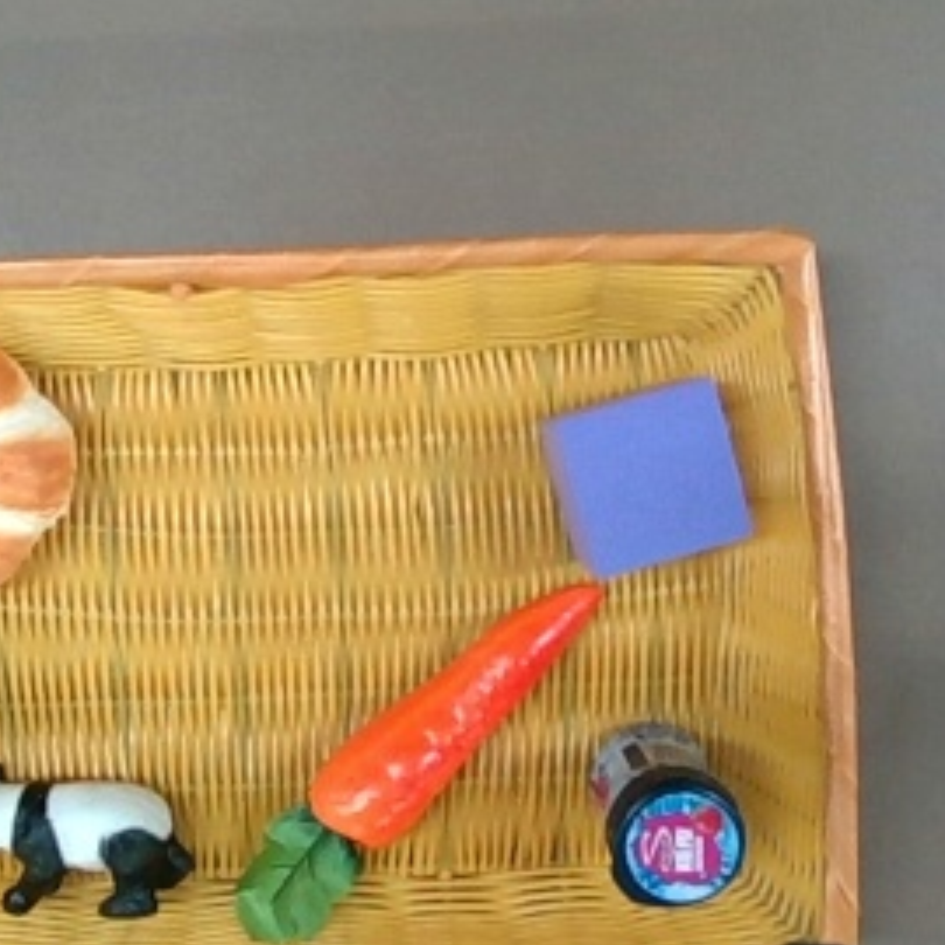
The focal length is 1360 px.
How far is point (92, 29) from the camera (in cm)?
54.3
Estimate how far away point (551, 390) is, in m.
0.553
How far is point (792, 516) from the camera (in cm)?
51.1
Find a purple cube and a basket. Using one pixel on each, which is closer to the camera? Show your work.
Purple cube: pixel (649, 488), depth ~ 49.3 cm
Basket: pixel (316, 495), depth ~ 55.5 cm
Comparison: 49.3 < 55.5
Answer: purple cube
